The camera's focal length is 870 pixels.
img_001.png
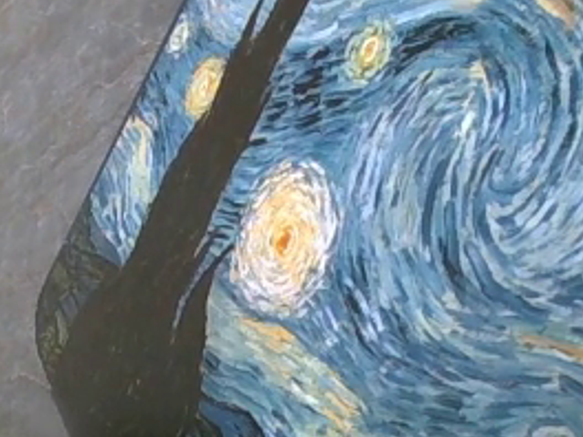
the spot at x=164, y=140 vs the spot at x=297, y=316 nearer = The spot at x=297, y=316.
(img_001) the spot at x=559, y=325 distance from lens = 9.2 centimetres.
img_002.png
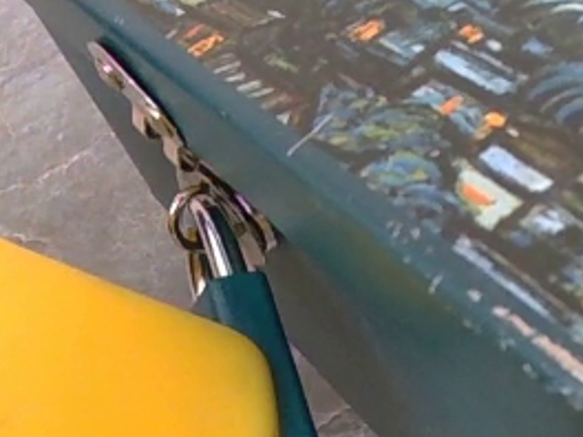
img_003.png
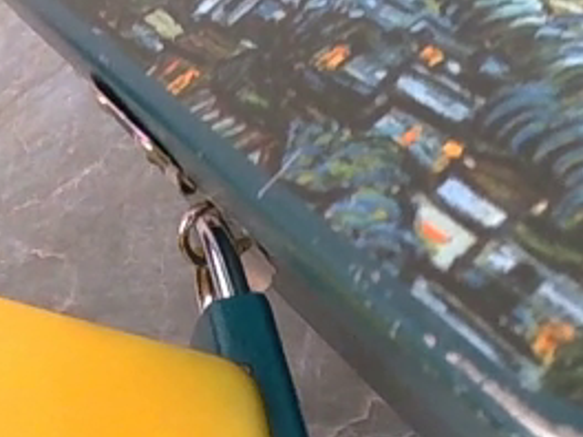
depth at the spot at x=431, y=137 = 6.9 centimetres.
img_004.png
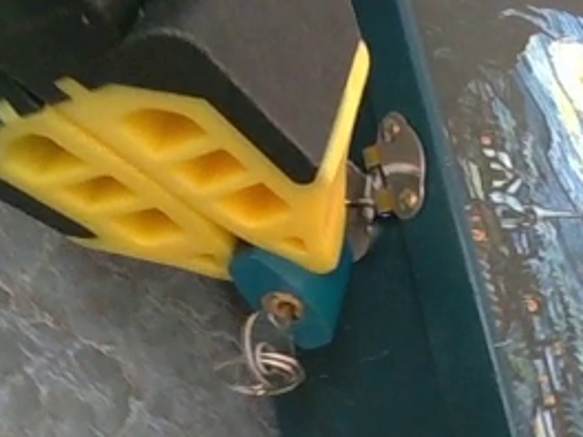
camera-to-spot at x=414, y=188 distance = 17.4 centimetres.
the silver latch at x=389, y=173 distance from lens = 17.9 centimetres.
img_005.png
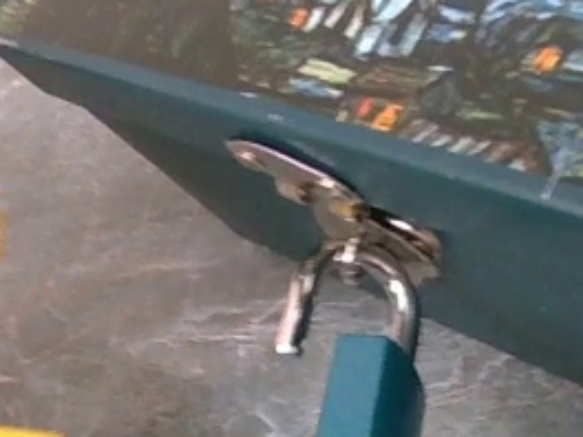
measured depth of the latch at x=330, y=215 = 11.9 centimetres.
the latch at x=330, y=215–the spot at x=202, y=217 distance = 10.5 centimetres.
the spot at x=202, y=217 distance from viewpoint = 22.1 centimetres.
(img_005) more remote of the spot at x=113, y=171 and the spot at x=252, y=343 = The spot at x=113, y=171.
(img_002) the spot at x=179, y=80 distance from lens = 9.2 centimetres.
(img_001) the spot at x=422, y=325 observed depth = 10.5 centimetres.
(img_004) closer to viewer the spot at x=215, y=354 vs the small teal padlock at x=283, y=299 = The small teal padlock at x=283, y=299.
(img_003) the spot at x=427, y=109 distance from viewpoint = 7.1 centimetres.
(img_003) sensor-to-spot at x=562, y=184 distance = 6.0 centimetres.
